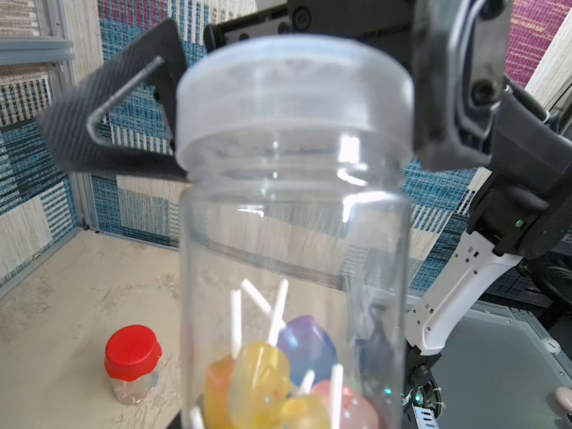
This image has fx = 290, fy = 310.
the jar at x=134, y=349 overall length (cm): 11.1
sensor-to-jar at x=134, y=349 distance (cm): 40.9
